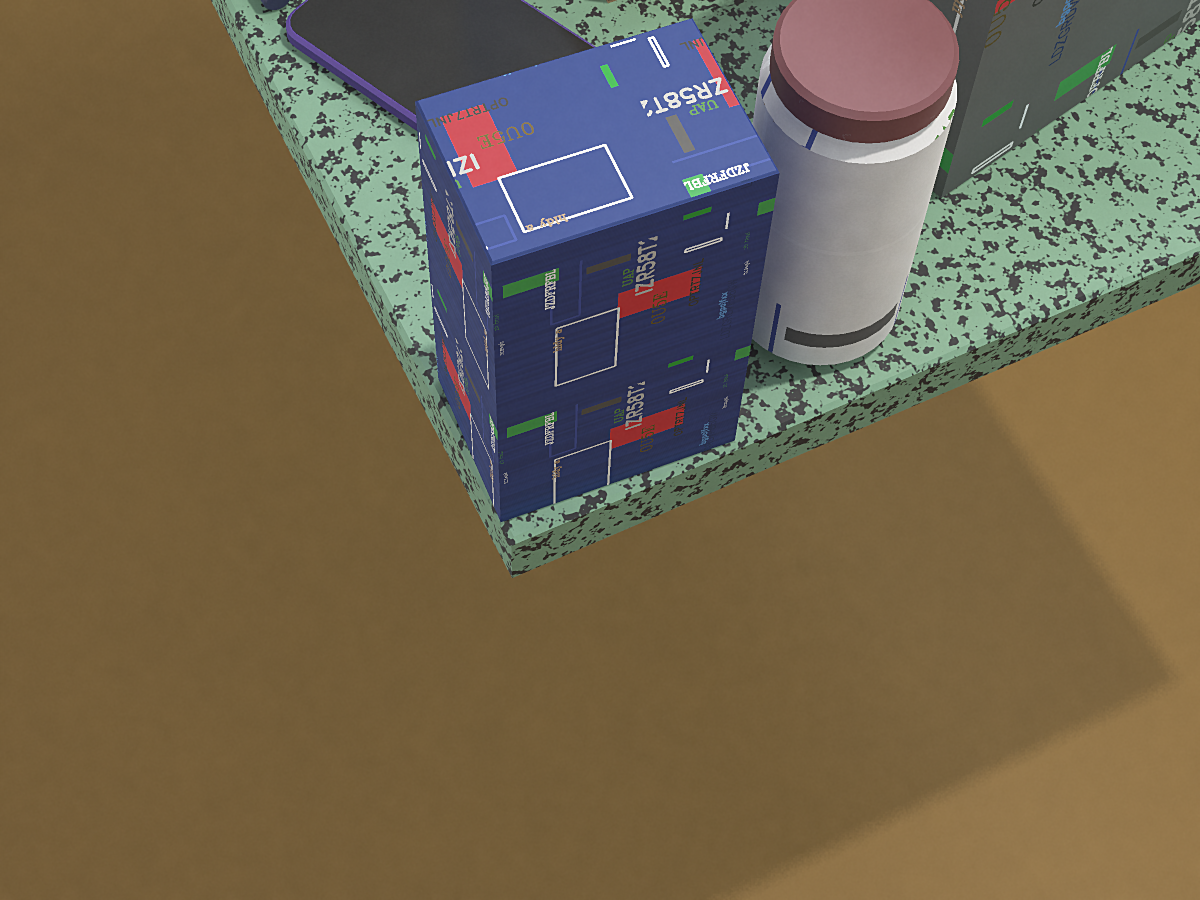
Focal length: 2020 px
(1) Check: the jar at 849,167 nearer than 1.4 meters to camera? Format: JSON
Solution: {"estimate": true}
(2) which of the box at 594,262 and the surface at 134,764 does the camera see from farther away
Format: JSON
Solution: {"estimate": "surface at 134,764"}
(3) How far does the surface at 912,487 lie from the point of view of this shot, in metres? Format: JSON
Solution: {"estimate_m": 1.627}
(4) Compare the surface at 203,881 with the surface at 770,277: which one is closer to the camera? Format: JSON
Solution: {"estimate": "surface at 770,277"}
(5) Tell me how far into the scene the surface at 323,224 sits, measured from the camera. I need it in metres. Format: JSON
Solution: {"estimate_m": 1.740}
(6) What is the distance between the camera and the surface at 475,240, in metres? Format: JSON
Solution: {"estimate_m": 0.586}
